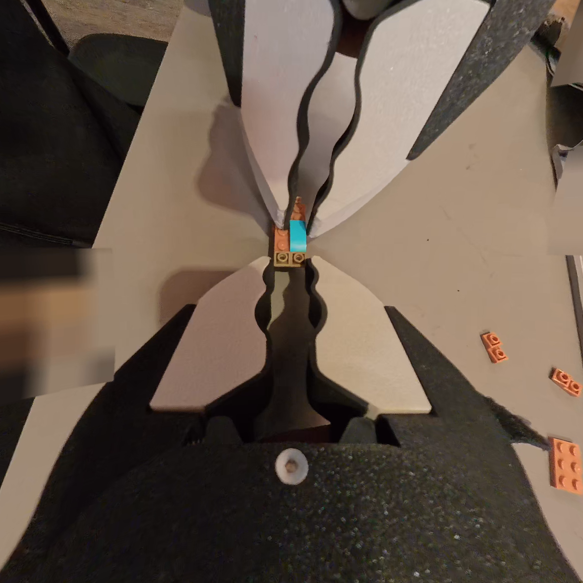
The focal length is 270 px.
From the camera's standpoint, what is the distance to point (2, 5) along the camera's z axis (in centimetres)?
14.1

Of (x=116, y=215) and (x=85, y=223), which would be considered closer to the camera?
(x=116, y=215)

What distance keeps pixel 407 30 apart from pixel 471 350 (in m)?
0.158

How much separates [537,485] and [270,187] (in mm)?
205

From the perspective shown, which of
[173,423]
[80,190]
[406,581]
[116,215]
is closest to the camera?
[406,581]

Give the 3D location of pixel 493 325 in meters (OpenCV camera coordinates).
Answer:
(0.123, 0.020, 0.167)

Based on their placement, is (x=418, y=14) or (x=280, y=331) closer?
(x=418, y=14)

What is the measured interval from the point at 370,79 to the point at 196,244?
112 millimetres

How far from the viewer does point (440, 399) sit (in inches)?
2.65

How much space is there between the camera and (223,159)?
0.165 metres

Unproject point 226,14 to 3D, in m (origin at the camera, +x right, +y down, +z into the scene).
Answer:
(-0.019, -0.082, 0.076)

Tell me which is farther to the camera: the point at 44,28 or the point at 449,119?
the point at 44,28

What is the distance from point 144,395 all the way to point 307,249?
11.6 centimetres

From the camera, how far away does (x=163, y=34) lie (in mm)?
1164

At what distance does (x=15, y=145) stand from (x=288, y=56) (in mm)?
164

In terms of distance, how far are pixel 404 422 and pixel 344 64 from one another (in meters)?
0.245

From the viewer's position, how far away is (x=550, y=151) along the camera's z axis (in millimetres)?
210

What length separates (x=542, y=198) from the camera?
0.197 m

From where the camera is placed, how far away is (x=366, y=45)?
7.5 cm

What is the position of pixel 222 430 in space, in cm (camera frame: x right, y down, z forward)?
(-1.5, 3.0, 5.9)

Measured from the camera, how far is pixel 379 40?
0.074m

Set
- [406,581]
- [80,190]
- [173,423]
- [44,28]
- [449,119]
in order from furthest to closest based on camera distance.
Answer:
[44,28]
[80,190]
[449,119]
[173,423]
[406,581]

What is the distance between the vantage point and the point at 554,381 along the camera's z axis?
0.164 meters
